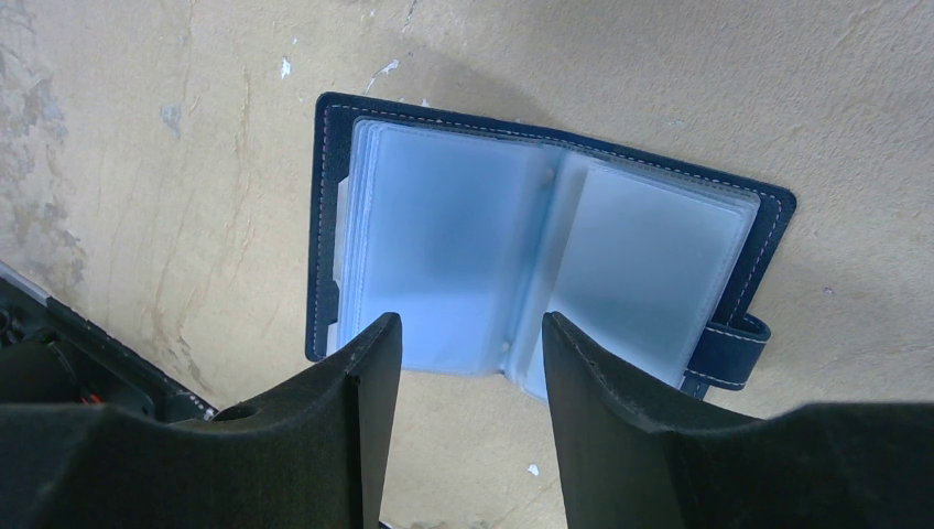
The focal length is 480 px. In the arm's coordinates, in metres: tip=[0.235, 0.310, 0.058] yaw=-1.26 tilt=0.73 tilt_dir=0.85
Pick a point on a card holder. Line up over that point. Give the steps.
Card holder: pixel (507, 223)
Going straight down, the gripper lands at: (505, 293)
Error right in the image: about 0.001 m
Error up in the image: about 0.027 m
Image right, in the arm's axes = (cos(yaw), sin(yaw)) = (cos(-1.26), sin(-1.26)) = (0.306, -0.952)
Image up, in the arm's axes = (-sin(yaw), cos(yaw)) = (0.952, 0.306)
Move = error right * image right + error up * image up = 0.001 * (0.306, -0.952) + 0.027 * (0.952, 0.306) = (0.026, 0.007) m
New position = tip + move = (0.235, 0.310) + (0.026, 0.007) = (0.261, 0.317) m
Length of the move = sqrt(0.026^2 + 0.007^2) = 0.027 m
Lined up to begin with (within 0.02 m)? 0.027 >= 0.02, so no
